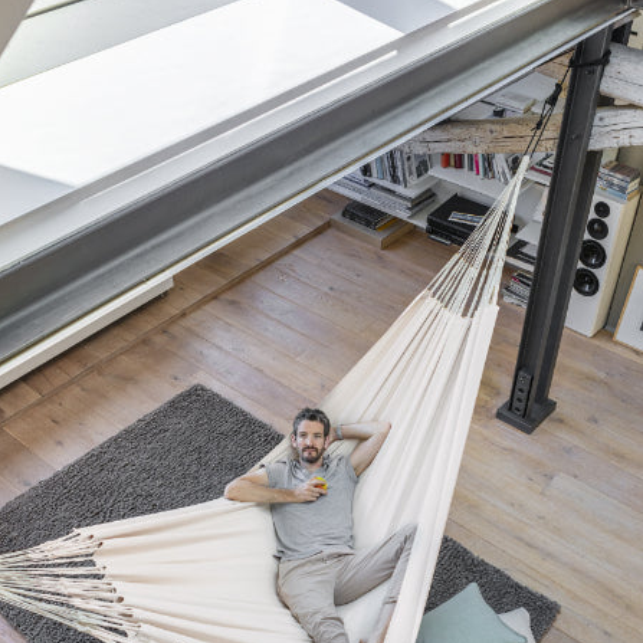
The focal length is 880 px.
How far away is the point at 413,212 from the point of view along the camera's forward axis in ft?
13.8

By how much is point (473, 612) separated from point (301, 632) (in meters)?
0.64

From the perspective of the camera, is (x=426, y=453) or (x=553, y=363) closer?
(x=426, y=453)

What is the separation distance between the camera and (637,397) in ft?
11.4

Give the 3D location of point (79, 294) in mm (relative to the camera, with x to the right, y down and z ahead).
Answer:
(-355, -38, 1292)

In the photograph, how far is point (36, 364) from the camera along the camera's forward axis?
3.42 meters

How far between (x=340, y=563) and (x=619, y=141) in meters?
1.53

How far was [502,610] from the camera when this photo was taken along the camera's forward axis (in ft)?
8.66

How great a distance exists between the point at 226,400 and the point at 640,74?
1.77m

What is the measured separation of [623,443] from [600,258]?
0.77m

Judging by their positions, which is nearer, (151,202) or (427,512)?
(151,202)

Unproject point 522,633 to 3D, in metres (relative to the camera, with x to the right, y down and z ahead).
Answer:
(0.59, 0.92, 2.52)

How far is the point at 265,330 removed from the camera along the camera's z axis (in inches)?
147

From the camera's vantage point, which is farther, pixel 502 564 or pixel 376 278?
pixel 376 278

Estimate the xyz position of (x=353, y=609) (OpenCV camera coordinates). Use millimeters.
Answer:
(82, 744, 2217)

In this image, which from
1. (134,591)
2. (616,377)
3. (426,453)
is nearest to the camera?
(134,591)

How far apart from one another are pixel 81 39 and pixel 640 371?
2.84 meters

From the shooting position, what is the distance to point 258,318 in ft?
12.4

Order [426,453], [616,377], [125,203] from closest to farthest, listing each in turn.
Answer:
[125,203], [426,453], [616,377]

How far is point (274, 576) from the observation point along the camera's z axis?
2260 mm

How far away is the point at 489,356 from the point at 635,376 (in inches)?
22.7

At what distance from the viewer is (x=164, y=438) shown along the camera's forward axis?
318cm

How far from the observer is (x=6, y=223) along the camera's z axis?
1.14 meters
